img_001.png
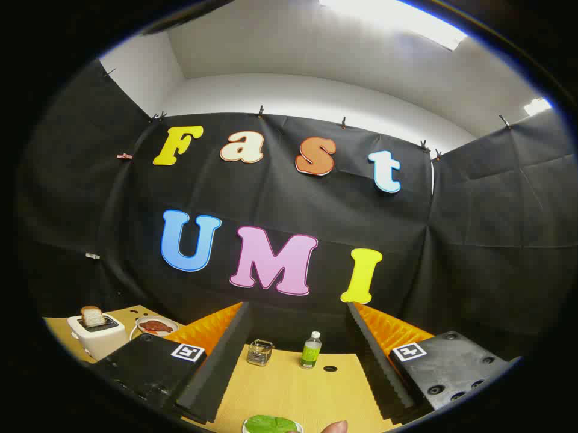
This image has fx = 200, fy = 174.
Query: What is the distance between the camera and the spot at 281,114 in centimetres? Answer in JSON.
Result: {"answer_cm": 113.4}
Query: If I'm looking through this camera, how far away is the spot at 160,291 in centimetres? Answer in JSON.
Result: {"answer_cm": 80.0}
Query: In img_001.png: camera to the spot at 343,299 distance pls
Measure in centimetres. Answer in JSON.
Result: {"answer_cm": 79.2}
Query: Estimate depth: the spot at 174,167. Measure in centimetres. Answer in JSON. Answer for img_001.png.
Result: {"answer_cm": 95.2}
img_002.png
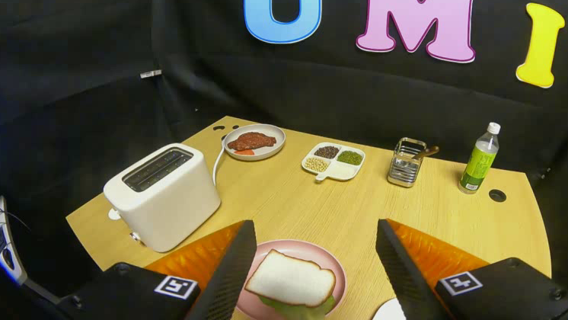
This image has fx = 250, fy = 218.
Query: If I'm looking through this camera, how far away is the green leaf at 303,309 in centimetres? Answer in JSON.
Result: {"answer_cm": 30.9}
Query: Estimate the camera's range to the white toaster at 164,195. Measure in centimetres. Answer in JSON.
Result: {"answer_cm": 40.8}
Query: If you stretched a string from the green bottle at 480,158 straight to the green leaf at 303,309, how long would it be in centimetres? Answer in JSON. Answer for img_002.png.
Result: {"answer_cm": 52.7}
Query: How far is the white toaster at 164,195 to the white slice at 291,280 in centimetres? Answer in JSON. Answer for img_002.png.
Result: {"answer_cm": 26.7}
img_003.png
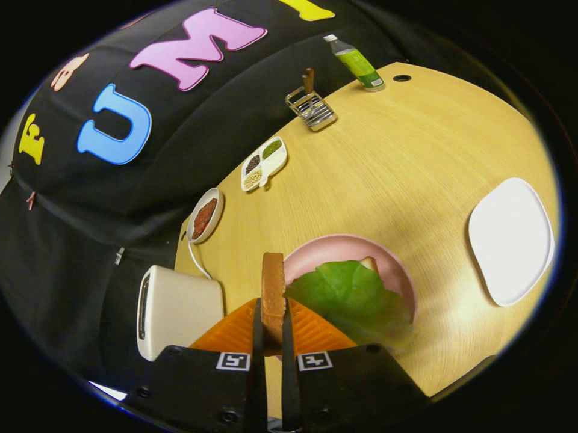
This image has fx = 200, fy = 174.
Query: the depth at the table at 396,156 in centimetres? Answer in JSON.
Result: {"answer_cm": 25.9}
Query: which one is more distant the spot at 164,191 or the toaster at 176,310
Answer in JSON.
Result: {"answer": "spot at 164,191"}
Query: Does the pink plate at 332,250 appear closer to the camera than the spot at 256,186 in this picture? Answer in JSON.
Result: {"answer": true}
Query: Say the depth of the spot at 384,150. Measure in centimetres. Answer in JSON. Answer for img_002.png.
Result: {"answer_cm": 73.2}
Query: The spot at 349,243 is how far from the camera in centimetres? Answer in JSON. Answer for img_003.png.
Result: {"answer_cm": 23.1}
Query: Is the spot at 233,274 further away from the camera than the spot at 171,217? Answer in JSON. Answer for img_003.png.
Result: {"answer": false}
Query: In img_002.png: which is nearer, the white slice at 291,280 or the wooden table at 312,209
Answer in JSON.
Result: {"answer": "white slice"}
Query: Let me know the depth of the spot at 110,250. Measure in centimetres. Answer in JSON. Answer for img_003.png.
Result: {"answer_cm": 69.5}
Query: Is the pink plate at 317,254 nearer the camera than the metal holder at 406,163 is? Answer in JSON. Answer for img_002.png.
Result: {"answer": true}
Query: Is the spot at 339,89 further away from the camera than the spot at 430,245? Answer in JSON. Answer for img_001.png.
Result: {"answer": true}
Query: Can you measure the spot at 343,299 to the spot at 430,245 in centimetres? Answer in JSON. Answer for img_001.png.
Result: {"answer_cm": 56.0}
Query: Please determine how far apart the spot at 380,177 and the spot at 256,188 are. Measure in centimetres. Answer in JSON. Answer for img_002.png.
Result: {"answer_cm": 32.2}
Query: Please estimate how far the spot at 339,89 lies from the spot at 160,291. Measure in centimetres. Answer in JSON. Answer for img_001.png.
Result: {"answer_cm": 199.9}
